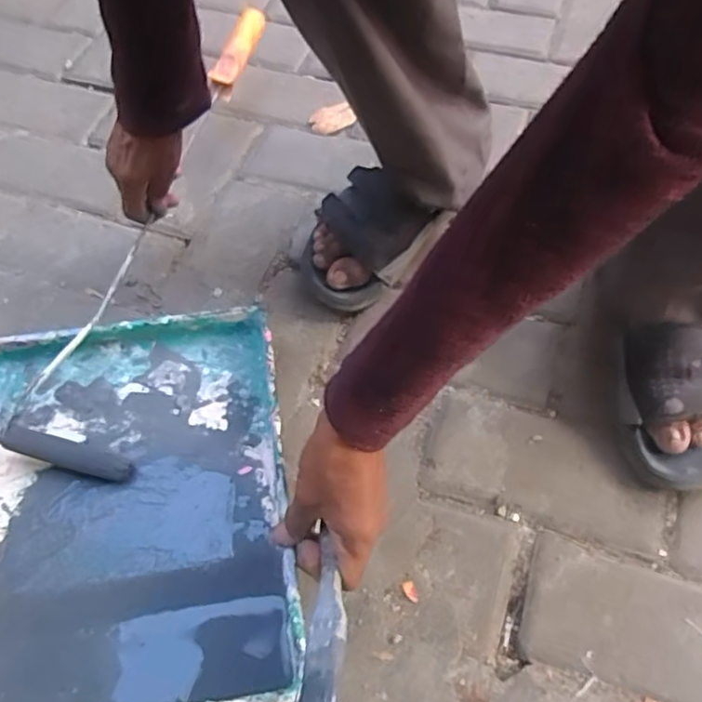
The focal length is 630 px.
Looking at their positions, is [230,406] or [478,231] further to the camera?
[230,406]

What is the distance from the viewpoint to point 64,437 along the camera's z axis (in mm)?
572

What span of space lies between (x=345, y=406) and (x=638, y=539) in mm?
314

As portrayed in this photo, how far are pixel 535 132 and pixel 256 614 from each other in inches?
15.80

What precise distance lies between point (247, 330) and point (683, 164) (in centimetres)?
44.2

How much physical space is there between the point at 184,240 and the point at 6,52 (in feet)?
1.707

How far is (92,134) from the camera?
2.753 feet

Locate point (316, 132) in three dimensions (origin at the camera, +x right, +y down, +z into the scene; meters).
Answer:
(-0.047, -0.284, 0.820)

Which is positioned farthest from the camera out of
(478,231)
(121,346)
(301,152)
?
(301,152)

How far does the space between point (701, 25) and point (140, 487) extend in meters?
0.501

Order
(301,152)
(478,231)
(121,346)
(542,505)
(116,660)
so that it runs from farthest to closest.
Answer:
(301,152)
(121,346)
(542,505)
(116,660)
(478,231)

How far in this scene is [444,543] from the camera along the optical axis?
542 mm

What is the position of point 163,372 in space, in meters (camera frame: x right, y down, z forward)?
(-0.185, 0.021, 0.611)

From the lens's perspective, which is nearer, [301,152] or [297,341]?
[297,341]

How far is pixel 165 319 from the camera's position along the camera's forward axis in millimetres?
614

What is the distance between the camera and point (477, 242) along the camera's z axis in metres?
0.332

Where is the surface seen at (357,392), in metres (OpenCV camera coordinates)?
(0.003, 0.026, 0.389)

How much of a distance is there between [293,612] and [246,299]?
35.7cm

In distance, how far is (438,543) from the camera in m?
0.542

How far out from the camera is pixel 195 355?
24.52 inches

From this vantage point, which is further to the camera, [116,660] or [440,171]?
[440,171]

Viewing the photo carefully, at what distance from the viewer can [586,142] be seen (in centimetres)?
28.2

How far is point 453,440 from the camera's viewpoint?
589 millimetres
